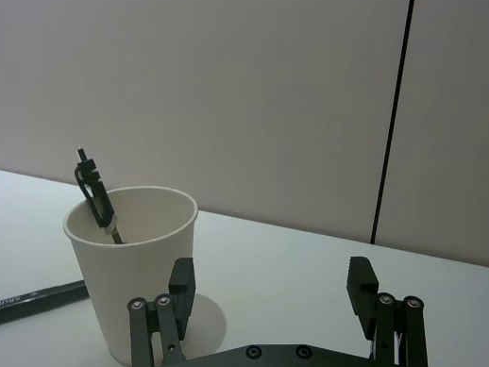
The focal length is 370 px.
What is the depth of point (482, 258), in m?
0.406
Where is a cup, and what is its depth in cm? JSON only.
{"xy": [155, 215], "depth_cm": 29.4}
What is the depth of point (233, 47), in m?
0.417
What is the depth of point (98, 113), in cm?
52.4
